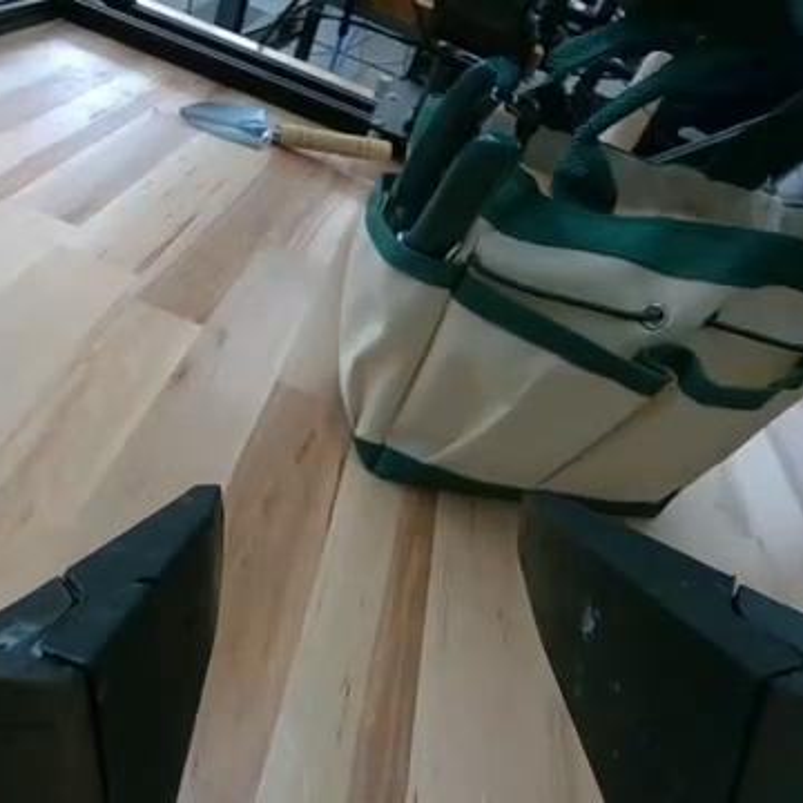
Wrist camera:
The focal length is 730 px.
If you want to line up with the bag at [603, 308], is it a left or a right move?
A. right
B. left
A
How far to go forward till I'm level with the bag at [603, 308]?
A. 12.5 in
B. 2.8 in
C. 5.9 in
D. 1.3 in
C
